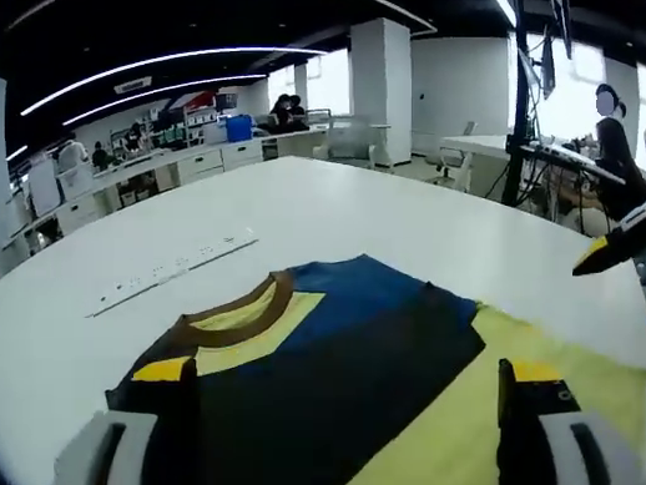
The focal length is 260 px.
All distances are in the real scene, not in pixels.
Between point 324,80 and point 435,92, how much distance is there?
8.144 ft

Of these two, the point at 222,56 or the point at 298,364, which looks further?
the point at 222,56

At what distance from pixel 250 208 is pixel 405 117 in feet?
14.992

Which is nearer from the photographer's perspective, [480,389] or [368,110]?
[480,389]

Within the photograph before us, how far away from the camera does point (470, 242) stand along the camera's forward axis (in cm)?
34.3

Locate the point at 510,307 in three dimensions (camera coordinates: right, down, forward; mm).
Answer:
(195, 67, 219)

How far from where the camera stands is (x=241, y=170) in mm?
904

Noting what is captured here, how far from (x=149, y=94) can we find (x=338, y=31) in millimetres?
4542

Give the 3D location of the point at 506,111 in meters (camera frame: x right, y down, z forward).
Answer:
(3.035, -2.279, 3.244)

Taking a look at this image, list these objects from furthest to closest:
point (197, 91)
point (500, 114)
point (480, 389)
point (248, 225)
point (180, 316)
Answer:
point (197, 91)
point (500, 114)
point (248, 225)
point (180, 316)
point (480, 389)

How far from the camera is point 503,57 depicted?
113.02 inches

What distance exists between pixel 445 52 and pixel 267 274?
17.786 feet

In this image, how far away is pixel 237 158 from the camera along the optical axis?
218.0 cm

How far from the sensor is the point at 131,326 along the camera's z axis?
0.238 metres

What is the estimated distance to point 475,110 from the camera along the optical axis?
11.947 ft

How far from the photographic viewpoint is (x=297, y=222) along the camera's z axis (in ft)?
1.449

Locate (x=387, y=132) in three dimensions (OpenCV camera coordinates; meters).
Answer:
(1.046, -1.854, 4.071)

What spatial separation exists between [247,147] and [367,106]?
2.906 m

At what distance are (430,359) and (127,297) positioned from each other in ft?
1.206

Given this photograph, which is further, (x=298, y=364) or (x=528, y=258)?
(x=528, y=258)

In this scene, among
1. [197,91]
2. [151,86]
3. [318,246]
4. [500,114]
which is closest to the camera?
[318,246]

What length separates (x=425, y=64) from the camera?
4.001 meters

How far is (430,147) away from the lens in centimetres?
459.0
